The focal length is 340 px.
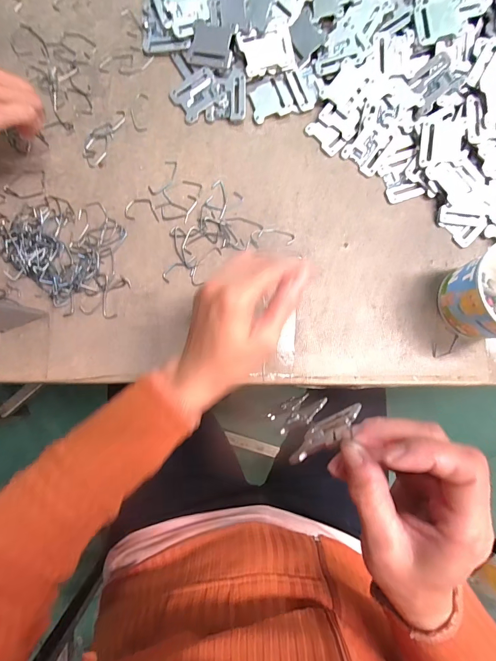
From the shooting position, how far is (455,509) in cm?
16.3

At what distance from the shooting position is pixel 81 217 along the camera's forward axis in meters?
0.358

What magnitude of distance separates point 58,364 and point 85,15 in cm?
39.1

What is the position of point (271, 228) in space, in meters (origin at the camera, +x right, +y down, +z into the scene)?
(0.026, -0.109, 0.368)

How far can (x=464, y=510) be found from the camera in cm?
16.1

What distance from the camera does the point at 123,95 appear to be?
1.233ft

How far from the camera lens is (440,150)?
0.367 metres

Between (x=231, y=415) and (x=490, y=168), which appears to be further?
(x=231, y=415)

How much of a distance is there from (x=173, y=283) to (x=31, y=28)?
0.332 meters

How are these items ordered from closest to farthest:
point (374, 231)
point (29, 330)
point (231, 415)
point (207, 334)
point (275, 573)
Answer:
point (207, 334) < point (275, 573) < point (29, 330) < point (374, 231) < point (231, 415)

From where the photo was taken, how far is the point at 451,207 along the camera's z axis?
0.371 metres

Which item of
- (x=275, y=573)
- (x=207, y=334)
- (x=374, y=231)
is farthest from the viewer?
(x=374, y=231)

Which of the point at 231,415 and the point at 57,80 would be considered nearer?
the point at 57,80

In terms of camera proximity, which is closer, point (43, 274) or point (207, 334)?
point (207, 334)

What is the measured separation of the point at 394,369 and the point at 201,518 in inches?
10.28

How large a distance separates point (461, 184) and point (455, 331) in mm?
158

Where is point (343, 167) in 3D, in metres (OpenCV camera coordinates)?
(0.106, -0.180, 0.380)

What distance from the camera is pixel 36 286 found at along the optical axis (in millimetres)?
344

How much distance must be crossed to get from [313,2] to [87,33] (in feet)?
0.841

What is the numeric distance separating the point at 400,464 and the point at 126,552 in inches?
13.23

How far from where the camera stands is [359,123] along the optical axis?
0.375 m

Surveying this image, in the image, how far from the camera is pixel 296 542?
1.122 feet

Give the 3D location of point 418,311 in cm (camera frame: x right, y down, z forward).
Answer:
(18.3, -2.0, 36.7)
